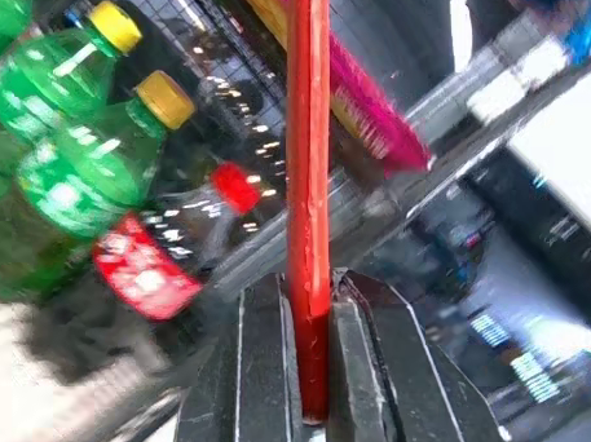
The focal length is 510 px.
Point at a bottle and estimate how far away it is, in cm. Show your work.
Pixel: (85, 173)
Endpoints: (38, 144), (114, 220)
Apparent size = √((114 − 38)² + (220 − 144)²) = 107 px
Actual size ≈ 5.4 cm
Depth = focal length × actual size ÷ apparent size = 510 × 5.4 ÷ 107 = 25.7 cm
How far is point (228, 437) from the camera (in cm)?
6.2
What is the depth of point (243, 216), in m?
0.28
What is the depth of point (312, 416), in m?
0.08
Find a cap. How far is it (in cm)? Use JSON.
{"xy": [166, 100], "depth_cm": 26.6}
